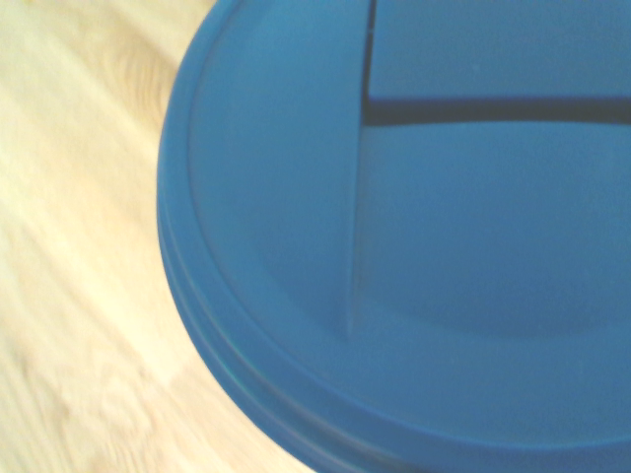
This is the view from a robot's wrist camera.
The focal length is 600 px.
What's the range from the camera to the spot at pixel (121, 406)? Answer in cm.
approximately 38.6 centimetres
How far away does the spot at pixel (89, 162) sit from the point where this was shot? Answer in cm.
approximately 43.0 centimetres
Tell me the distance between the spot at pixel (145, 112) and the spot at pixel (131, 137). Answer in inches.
approximately 0.8 inches
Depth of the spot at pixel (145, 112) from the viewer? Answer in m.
approximately 0.440 metres
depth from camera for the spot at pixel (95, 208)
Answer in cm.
approximately 42.1 centimetres
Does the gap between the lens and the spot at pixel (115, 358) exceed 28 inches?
nope
